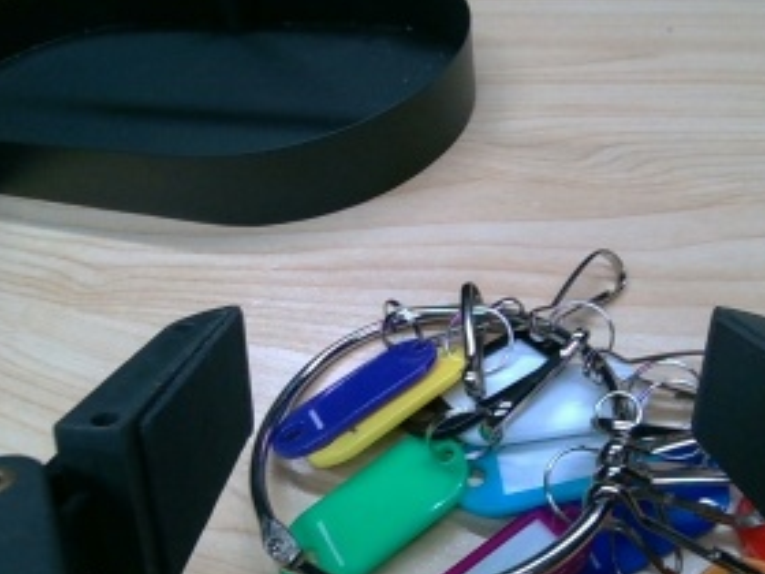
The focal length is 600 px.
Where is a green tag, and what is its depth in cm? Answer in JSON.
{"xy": [389, 504], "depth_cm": 13.1}
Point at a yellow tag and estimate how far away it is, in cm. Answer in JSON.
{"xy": [356, 438], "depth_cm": 13.7}
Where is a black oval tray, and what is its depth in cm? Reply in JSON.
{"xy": [203, 107], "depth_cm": 27.3}
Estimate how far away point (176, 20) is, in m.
0.332
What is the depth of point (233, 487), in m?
0.146
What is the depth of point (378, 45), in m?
0.290
